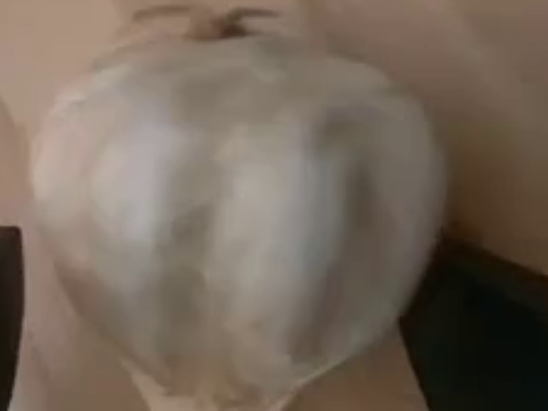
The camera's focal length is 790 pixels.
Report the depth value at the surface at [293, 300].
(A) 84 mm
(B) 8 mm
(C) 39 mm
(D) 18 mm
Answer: A
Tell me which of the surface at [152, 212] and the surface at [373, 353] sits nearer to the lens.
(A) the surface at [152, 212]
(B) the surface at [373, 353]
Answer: A
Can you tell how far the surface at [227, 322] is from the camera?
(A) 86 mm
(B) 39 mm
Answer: A
